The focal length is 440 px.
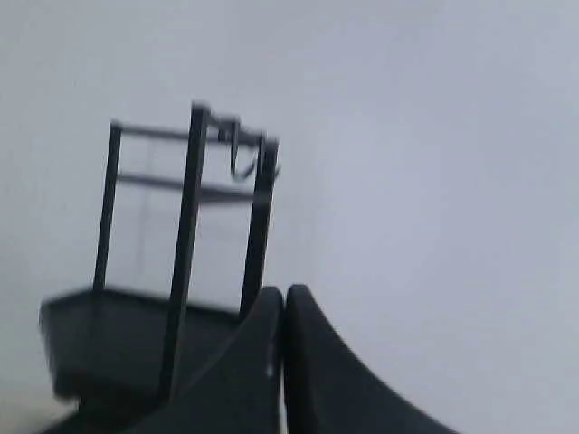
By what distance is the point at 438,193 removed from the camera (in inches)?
26.47

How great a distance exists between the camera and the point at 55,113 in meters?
0.692

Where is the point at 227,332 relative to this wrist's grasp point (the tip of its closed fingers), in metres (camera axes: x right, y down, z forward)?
(-0.064, 0.111, 0.359)

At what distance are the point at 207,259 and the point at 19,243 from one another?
294mm

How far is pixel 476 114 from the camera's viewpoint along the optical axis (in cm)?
66.7

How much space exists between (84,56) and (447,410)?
0.767 meters

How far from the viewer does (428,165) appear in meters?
0.671

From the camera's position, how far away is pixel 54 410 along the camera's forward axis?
26.33 inches

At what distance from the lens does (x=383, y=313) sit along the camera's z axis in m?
0.678

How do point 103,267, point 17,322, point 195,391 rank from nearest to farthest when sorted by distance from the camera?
point 195,391 → point 103,267 → point 17,322

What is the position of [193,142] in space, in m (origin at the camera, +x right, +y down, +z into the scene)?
(-0.074, -0.044, 0.347)

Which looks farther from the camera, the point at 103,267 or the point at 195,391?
the point at 103,267

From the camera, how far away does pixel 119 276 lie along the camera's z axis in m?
0.684

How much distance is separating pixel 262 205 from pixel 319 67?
0.865 ft

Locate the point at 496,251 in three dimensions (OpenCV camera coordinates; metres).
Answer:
(0.311, 0.079, 0.673)

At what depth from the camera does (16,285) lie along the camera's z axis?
69.6 centimetres

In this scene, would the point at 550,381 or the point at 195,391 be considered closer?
the point at 195,391

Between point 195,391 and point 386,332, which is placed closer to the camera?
point 195,391

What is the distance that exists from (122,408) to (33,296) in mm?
442

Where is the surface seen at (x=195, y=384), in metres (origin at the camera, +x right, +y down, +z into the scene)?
(-0.015, 0.030, 0.072)

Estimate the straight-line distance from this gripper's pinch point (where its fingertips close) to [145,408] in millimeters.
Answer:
276

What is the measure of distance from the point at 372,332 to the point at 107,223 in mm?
415

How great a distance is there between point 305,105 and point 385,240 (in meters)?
0.238

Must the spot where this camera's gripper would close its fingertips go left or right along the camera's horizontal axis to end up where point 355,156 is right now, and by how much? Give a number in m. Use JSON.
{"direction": "right", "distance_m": 0.102}

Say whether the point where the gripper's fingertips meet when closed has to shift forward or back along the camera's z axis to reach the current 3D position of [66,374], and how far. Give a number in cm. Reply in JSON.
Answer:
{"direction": "forward", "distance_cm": 26.0}

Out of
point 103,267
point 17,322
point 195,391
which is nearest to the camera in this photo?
point 195,391

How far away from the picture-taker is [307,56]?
675mm
